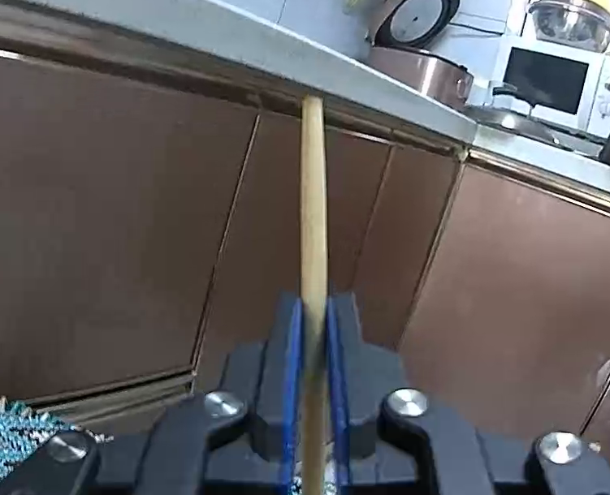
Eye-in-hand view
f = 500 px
> Say the depth of the wooden chopstick @ (x=311, y=197). I need it in metres. Number only.
0.128
> Say the depth of point (x=254, y=105). I need it in metres. Number only.
0.466
> Say the depth of point (x=237, y=32). I need it in metres. Number only.
0.399
> Say the depth of point (x=337, y=129). I need it in metres. Number only.
0.587
> Say the depth of point (x=246, y=66). I need it in metres. Number only.
0.431
> Say the depth of point (x=390, y=63). I need it in metres. Number only.
1.323
> Tell me the distance between the wooden chopstick @ (x=311, y=197) and point (x=246, y=66). I need it in metres. Number only.
0.344
